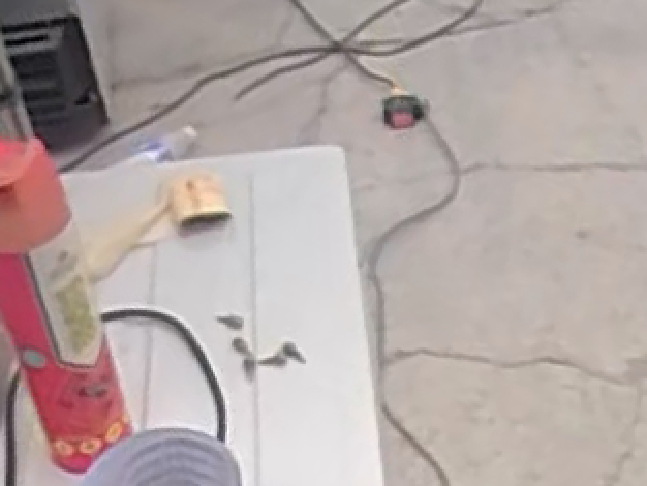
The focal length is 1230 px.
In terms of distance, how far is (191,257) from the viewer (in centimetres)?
120.0

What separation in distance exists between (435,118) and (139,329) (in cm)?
161.2

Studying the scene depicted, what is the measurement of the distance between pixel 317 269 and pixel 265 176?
0.158 meters

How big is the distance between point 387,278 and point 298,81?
2.612 ft

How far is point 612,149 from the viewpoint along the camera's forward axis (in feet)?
8.086

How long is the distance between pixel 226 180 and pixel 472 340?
2.931 ft

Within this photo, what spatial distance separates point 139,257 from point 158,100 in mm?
1730

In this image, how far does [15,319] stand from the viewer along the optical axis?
0.882 m

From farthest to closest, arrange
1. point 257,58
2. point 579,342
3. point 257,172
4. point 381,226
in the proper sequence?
point 257,58 > point 381,226 > point 579,342 > point 257,172

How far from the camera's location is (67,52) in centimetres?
261.0

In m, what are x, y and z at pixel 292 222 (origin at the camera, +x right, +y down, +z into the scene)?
(-0.030, -0.020, 1.205)

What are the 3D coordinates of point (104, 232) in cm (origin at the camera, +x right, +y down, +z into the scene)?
(-21.7, -1.0, 124.9)

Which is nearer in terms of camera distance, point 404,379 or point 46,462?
point 46,462

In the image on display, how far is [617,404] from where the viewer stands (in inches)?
77.71

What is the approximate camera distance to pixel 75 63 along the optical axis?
8.685 ft

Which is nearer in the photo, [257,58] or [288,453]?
[288,453]

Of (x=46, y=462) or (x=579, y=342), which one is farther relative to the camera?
(x=579, y=342)

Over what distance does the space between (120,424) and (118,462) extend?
5.7cm

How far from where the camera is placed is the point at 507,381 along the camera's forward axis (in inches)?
82.27

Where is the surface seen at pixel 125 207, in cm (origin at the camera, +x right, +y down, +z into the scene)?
(-19.7, -3.5, 125.0)

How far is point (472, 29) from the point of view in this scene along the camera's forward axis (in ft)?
9.295

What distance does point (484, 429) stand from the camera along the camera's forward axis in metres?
1.871

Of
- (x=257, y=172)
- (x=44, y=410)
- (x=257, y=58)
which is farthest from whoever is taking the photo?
(x=257, y=58)
